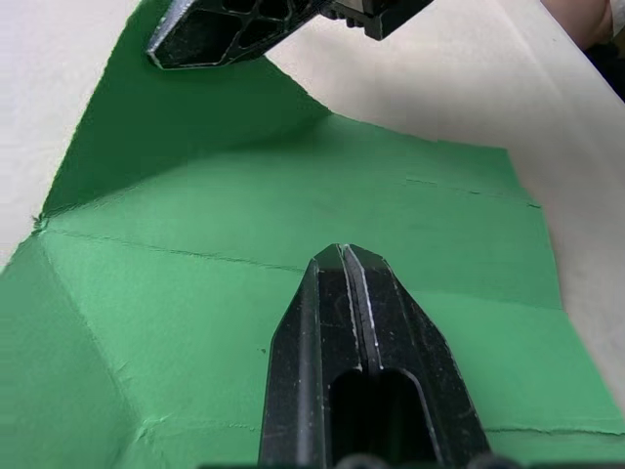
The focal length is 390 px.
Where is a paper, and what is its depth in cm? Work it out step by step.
Location: (202, 185)
Edge pixels: (30, 236), (544, 228)
Span in pixels = sqrt((544 - 30)^2 + (236 - 228)^2) = 514 px
Actual span ≈ 17.2 cm
Distance from the camera = focal length * actual span / span in pixels = 390 * 17.2 / 514 = 13.1 cm
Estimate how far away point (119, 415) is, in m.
0.077
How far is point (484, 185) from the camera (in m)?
0.160
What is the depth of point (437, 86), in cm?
20.9
